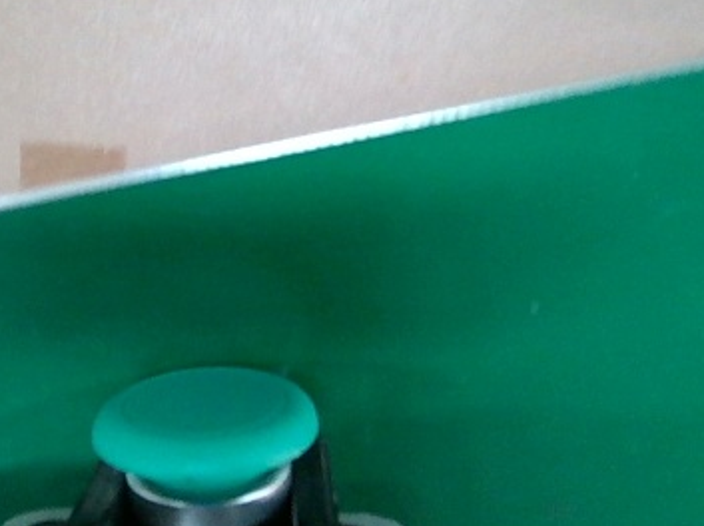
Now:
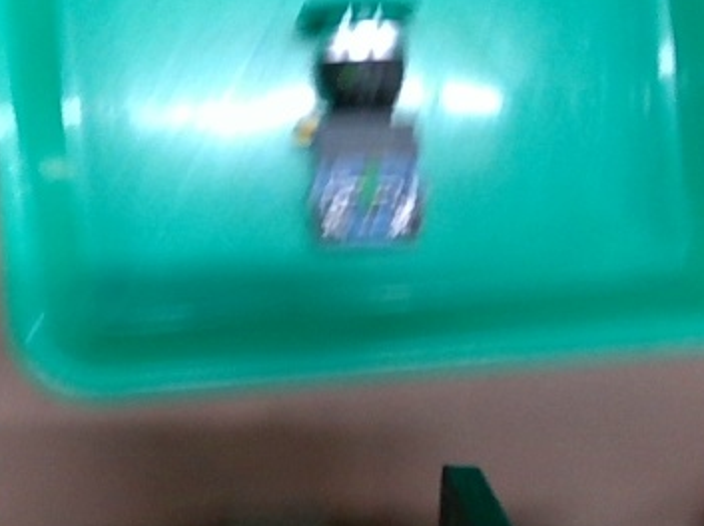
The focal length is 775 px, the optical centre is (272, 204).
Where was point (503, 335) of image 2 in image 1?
out of view
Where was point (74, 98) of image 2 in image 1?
out of view
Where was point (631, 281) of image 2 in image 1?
out of view
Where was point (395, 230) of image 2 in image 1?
out of view
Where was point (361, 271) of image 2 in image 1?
out of view
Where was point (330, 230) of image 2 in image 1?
out of view
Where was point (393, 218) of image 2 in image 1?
out of view
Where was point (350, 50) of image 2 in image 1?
out of view
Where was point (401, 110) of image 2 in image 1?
out of view
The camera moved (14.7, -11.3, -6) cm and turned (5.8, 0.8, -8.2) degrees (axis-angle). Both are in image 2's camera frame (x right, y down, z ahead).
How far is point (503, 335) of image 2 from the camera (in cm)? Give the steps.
In image 1: out of view, so can't triangulate
Depth by eye ≈ 25.1 cm
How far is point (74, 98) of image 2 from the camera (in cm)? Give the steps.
In image 1: out of view, so can't triangulate
Depth by eye ≈ 26.9 cm
